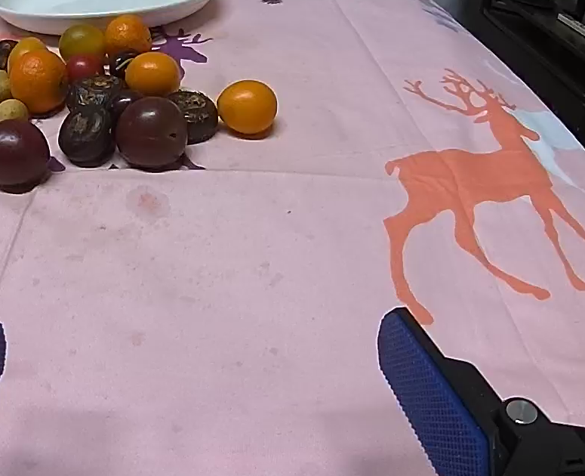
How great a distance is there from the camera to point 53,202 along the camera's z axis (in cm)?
22.4

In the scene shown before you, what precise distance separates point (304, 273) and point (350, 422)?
0.249 ft

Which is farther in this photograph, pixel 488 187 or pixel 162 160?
pixel 488 187

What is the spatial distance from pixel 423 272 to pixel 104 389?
159mm

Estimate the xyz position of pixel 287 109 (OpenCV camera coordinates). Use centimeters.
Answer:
(-0.2, -9.1, 32.5)

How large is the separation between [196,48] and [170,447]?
0.34 m

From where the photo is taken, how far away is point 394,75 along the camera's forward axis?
38.2 cm

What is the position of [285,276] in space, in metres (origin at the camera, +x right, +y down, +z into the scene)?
(-0.003, 0.018, 0.217)

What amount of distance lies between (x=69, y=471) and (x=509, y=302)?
0.708 ft

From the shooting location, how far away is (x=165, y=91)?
29.6 cm

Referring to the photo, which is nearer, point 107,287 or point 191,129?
point 107,287

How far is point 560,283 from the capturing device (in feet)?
0.79

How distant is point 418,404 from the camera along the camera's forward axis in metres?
0.10

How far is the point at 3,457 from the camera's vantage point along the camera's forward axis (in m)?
0.13

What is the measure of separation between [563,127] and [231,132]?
1.007 ft

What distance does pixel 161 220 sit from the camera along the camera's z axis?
229 millimetres

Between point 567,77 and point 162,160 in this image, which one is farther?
point 567,77

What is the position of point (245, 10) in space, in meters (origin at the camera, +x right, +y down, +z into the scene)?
(-0.044, -0.246, 0.462)

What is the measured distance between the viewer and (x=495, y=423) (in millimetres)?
75

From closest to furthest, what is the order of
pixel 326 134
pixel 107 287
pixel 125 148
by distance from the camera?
pixel 107 287, pixel 125 148, pixel 326 134

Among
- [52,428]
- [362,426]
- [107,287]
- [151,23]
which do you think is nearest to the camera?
[52,428]

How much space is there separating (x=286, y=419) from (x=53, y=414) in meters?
0.09

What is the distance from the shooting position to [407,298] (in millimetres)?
219
